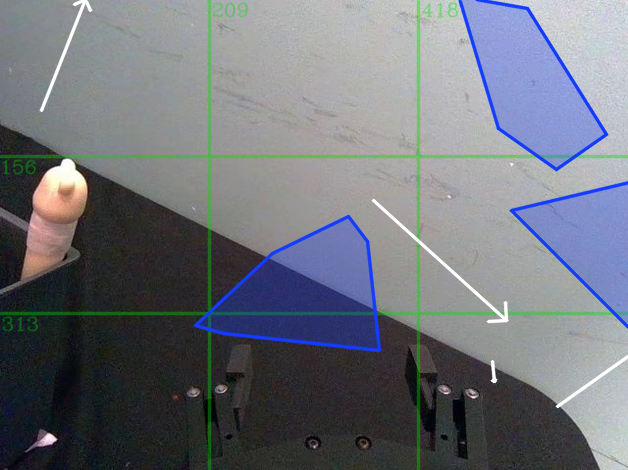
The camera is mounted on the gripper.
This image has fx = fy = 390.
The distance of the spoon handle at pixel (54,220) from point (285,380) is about 0.226 m.
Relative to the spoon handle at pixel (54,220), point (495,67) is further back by 0.190 m.
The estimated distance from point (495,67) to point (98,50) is 0.424 m.
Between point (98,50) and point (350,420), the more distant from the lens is point (98,50).
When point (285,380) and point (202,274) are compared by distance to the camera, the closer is point (285,380).
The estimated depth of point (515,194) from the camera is 0.370 m.
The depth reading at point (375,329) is 0.406 m.
